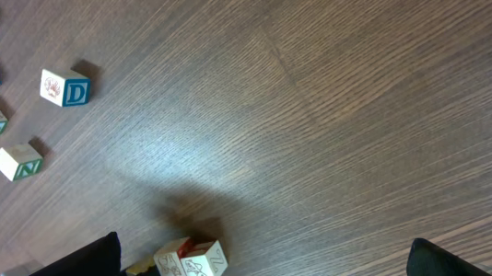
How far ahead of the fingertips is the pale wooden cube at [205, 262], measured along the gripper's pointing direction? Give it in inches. 5.4
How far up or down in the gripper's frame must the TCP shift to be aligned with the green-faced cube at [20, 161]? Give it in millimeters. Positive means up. -91
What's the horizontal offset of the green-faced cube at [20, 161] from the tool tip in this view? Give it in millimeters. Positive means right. -284
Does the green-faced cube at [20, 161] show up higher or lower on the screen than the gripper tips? higher
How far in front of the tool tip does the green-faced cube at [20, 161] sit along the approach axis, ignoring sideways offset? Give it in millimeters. 229
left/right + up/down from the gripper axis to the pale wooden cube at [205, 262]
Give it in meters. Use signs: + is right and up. -0.057, -0.148
